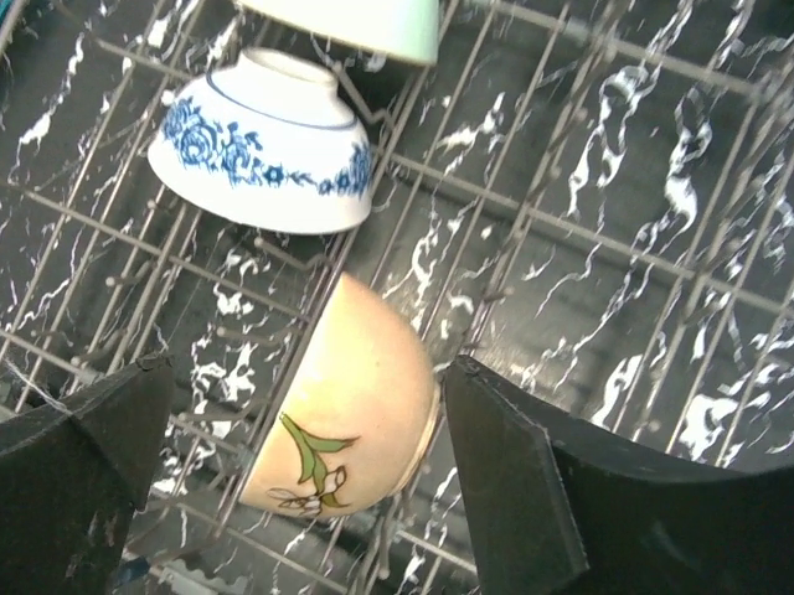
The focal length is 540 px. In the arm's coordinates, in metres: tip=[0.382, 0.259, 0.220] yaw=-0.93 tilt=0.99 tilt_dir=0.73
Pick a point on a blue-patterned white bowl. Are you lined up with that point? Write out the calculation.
Blue-patterned white bowl: pixel (261, 155)
Spot straight below the gripper: (331, 365)
Offset right in the image ~ -0.032 m
Offset up in the image ~ 0.090 m
Image right, in the arm's axes = (cos(yaw), sin(yaw)) = (cos(-0.93), sin(-0.93)) = (0.598, -0.802)
Image up, in the arm's axes = (-sin(yaw), cos(yaw)) = (0.802, 0.598)
Move = offset right * image right + offset up * image up = -0.032 * (0.598, -0.802) + 0.090 * (0.802, 0.598) = (0.053, 0.079) m
Goal = tip + move = (0.382, 0.259) + (0.053, 0.079) = (0.435, 0.338) m
Length of the move = sqrt(0.053**2 + 0.079**2) = 0.095 m
Lined up (within 0.02 m)? 0.095 >= 0.02, so no
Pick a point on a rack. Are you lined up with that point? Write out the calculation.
Rack: pixel (787, 110)
Spot straight below the gripper: (331, 365)
Offset right in the image ~ 0.267 m
Offset up in the image ~ 0.155 m
Image right, in the arm's axes = (cos(yaw), sin(yaw)) = (cos(-0.93), sin(-0.93)) = (0.598, -0.802)
Image up, in the arm's axes = (-sin(yaw), cos(yaw)) = (0.802, 0.598)
Move = offset right * image right + offset up * image up = 0.267 * (0.598, -0.802) + 0.155 * (0.802, 0.598) = (0.284, -0.121) m
Goal = tip + move = (0.382, 0.259) + (0.284, -0.121) = (0.666, 0.138) m
Length of the move = sqrt(0.284**2 + (-0.121)**2) = 0.309 m
Lined up (within 0.02 m)? 0.309 >= 0.02, so no
